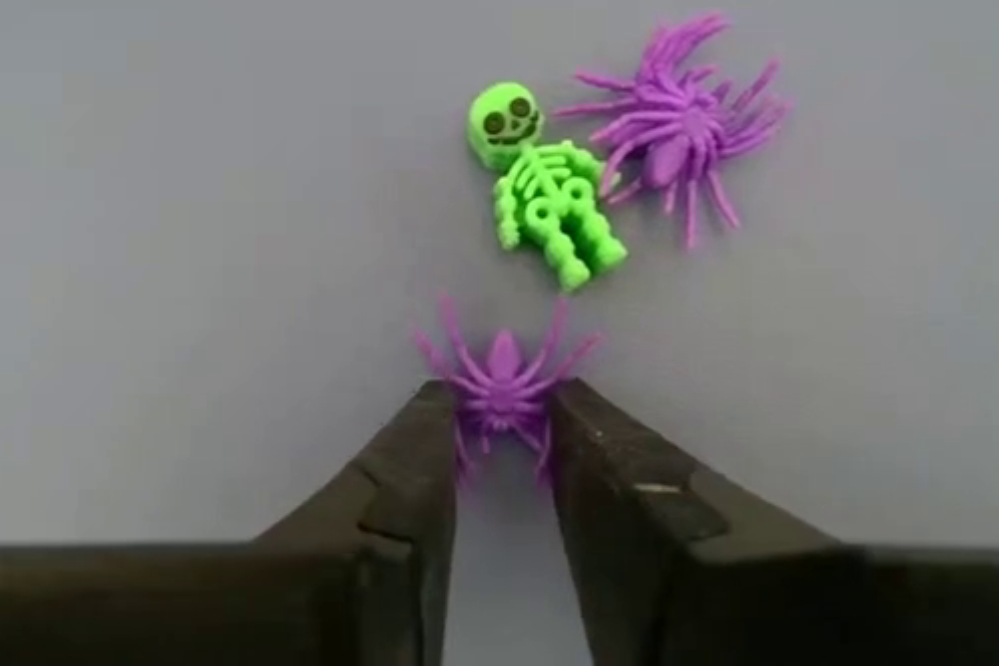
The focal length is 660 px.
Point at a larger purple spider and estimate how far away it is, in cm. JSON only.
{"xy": [679, 125], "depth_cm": 10.3}
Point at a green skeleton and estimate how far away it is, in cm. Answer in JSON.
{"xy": [546, 183], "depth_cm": 10.2}
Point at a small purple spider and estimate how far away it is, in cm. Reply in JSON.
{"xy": [504, 370], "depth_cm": 10.7}
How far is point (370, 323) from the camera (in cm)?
11.3
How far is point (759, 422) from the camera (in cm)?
10.6
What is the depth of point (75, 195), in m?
0.120
